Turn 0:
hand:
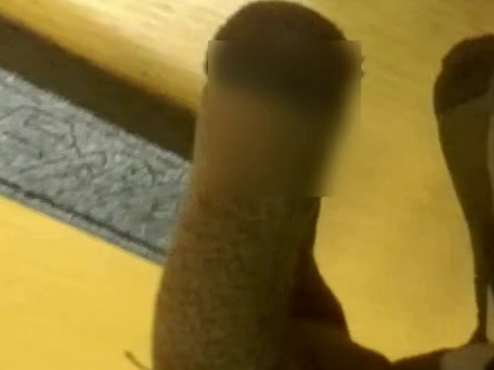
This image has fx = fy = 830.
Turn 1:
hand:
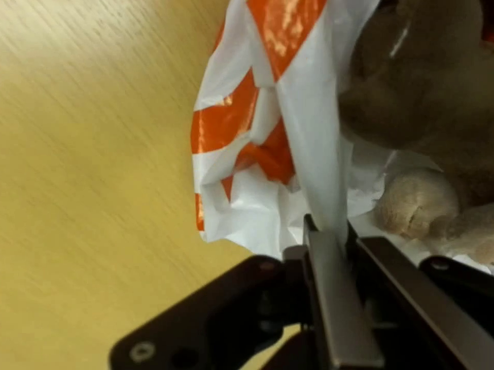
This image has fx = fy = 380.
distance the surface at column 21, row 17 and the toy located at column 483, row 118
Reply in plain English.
Straight-line distance, the surface at column 21, row 17 to the toy located at column 483, row 118: 22.2cm.
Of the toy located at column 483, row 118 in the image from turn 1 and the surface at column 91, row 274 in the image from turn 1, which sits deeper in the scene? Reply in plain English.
Measured from the camera, the farther of the toy located at column 483, row 118 in the image from turn 1 and the surface at column 91, row 274 in the image from turn 1 is the surface at column 91, row 274 in the image from turn 1.
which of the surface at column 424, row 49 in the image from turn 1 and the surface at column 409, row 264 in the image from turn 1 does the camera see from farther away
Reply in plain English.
Between the surface at column 424, row 49 in the image from turn 1 and the surface at column 409, row 264 in the image from turn 1, the greater distance from the camera belongs to the surface at column 424, row 49 in the image from turn 1.
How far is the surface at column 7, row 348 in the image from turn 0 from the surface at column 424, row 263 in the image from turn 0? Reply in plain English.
The surface at column 7, row 348 in the image from turn 0 and the surface at column 424, row 263 in the image from turn 0 are 19.7cm apart.
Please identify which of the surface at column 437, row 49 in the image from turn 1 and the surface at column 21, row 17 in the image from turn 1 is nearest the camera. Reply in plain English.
Comparing the surface at column 437, row 49 in the image from turn 1 and the surface at column 21, row 17 in the image from turn 1, the smaller distance from the camera belongs to the surface at column 437, row 49 in the image from turn 1.
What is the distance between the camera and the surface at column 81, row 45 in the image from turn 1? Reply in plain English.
From the lens, the surface at column 81, row 45 in the image from turn 1 is about 20.6cm away.
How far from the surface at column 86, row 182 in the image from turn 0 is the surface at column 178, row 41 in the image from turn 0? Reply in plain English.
The distance from the surface at column 178, row 41 in the image from turn 0 to the surface at column 86, row 182 in the image from turn 0 is 5.8cm.
